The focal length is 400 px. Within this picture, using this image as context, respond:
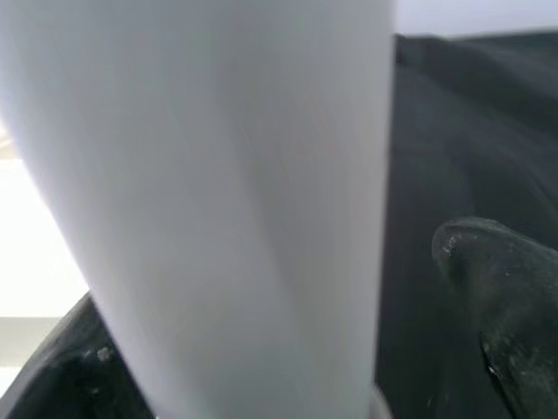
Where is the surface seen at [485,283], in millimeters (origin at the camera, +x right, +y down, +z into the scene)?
(39, 14, 74)

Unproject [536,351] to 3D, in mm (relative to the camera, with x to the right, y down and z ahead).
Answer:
(43, 23, 64)

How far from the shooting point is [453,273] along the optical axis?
0.09 meters

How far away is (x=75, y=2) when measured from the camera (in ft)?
0.33

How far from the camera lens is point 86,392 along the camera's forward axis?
0.06m

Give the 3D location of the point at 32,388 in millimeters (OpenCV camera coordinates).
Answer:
(-36, 26, 59)

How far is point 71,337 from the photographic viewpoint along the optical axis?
0.07 metres

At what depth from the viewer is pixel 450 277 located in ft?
0.30

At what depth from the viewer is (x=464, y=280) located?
8.2 centimetres

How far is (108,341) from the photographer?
0.225 feet

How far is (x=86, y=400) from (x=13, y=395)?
10 mm

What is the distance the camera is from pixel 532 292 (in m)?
0.07

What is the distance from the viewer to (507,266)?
0.07m
